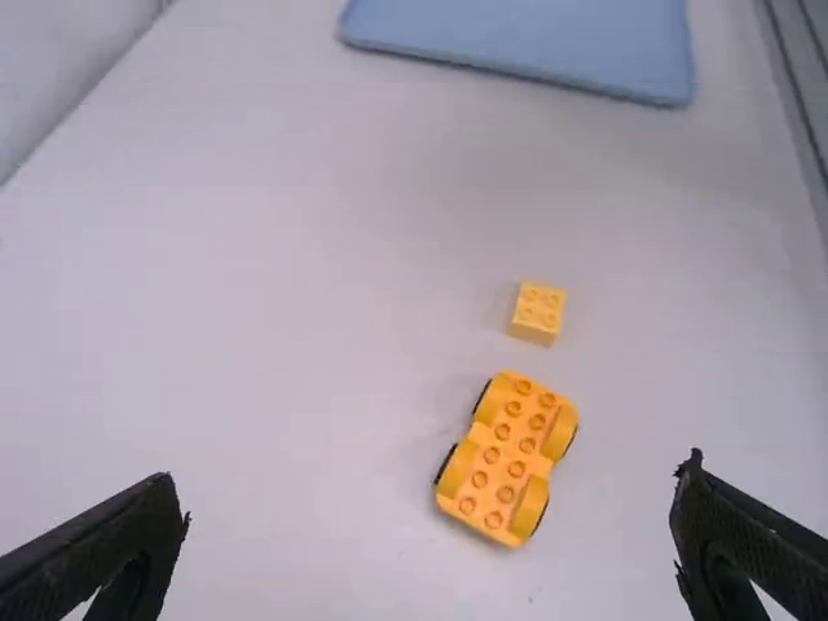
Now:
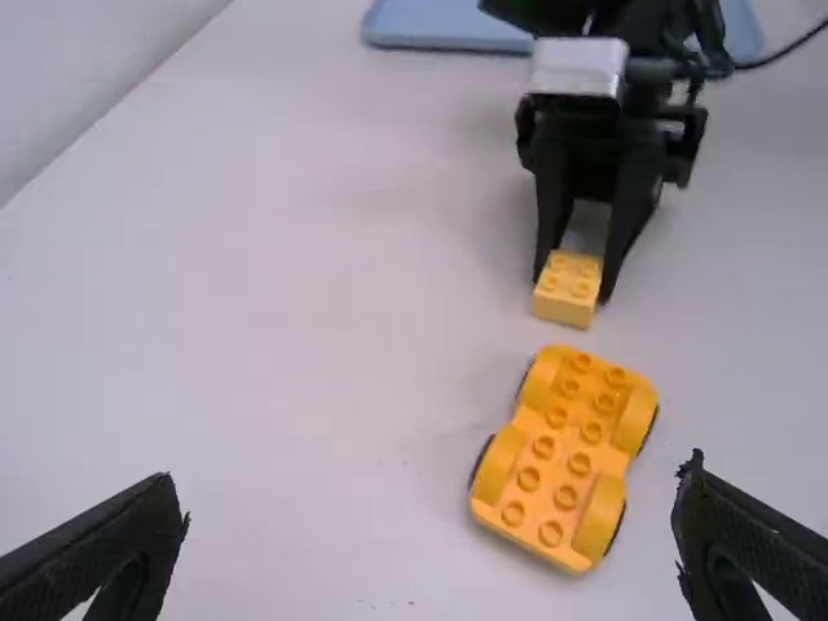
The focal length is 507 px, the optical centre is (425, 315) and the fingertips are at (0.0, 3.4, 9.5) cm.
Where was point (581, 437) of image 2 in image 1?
[519, 448]
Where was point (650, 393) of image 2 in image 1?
[572, 414]
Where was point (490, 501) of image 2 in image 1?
[451, 495]
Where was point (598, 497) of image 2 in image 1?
[529, 493]
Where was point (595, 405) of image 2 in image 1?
[531, 422]
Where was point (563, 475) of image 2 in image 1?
[504, 476]
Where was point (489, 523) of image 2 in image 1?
[449, 512]
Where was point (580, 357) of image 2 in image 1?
[522, 383]
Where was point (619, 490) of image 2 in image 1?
[544, 488]
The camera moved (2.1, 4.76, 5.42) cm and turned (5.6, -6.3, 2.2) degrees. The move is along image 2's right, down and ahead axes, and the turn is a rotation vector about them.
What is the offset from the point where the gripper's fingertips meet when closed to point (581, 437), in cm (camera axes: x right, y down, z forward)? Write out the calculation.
Match in image 1: (519, 448)
Lens distortion: small
With the camera's turn undone = (519, 448) rotated by (-5.6, 6.3, -2.2) degrees = (589, 502)
Parallax in y = 502 − 437 = 65 px
Pixels from centre = 502 − 315 = 187 px
Depth = (focal length × move down − pixels from centre × move ahead) / parallax = (507 × 4.76 − 187 × 5.42) / 65 = (2413.32 − 1013.54) / 65 = 1399.78 / 65 = 21.5 cm
Right of the camera = (x − centre x) × depth / focal length = (581 − 425) × 21.5 / 507 = 6.6 cm
Down from the camera = (y − centre y) × depth / focal length = (437 − 315) × 21.5 / 507 = 5.2 cm
Offset = (right, down, depth) − fingertips = (6.6, 5.2, 21.5) − (0.0, 3.4, 9.5) = (6.6, 1.8, 12.0) cm
If I closed now, would that point be between the fingertips? no
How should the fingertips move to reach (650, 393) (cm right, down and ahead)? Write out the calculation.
Match in image 1: (572, 414)
Lens distortion: small
With the camera's turn undone = (572, 414) rotated by (-5.6, 6.3, -2.2) degrees = (644, 465)
Parallax in y = 465 − 393 = 72 px
Pixels from centre = 465 − 315 = 150 px
Depth = (focal length × move down − pixels from centre × move ahead) / parallax = (507 × 4.76 − 150 × 5.42) / 72 = (2413.32 − 813) / 72 = 1600.32 / 72 = 22.2 cm
Right of the camera = (x − centre x) × depth / focal length = (650 − 425) × 22.2 / 507 = 9.9 cm
Down from the camera = (y − centre y) × depth / focal length = (393 − 315) × 22.2 / 507 = 3.4 cm
Offset = (right, down, depth) − fingertips = (9.9, 3.4, 22.2) − (0.0, 3.4, 9.5) = (9.9, 0.0, 12.7) cm
If I closed now, would that point be between the fingertips? no
